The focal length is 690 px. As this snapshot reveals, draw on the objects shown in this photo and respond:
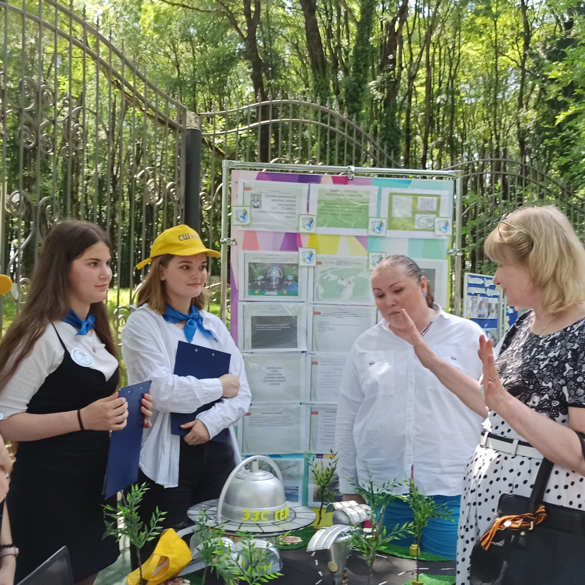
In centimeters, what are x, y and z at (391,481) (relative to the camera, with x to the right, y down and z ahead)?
(32, 61, 223)

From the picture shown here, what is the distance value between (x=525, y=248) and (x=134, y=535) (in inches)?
52.9

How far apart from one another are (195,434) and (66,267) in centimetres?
79

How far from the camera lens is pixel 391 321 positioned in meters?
2.58

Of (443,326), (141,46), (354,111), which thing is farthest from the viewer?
(141,46)

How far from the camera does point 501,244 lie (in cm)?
205

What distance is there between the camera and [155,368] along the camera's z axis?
267cm

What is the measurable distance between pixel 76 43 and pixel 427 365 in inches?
91.9

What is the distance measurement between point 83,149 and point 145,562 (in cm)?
225

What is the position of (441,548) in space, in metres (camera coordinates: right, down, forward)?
(0.55, 0.95, 2.55)

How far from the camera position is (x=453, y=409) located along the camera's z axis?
2.83 m

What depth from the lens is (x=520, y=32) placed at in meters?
16.1

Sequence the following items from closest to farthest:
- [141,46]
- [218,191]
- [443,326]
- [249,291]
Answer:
[443,326] < [249,291] < [218,191] < [141,46]

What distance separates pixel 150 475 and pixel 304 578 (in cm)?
84

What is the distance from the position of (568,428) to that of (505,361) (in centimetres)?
37

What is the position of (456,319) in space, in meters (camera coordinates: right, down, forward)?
(0.68, 0.12, 2.89)

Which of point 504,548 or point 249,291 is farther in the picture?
point 249,291

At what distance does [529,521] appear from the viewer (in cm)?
175

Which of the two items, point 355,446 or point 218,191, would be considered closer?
point 355,446

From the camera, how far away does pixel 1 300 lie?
2898mm

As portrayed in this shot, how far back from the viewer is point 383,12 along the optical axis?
1238 cm

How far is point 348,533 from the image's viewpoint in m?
1.93

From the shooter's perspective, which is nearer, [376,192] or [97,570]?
[97,570]
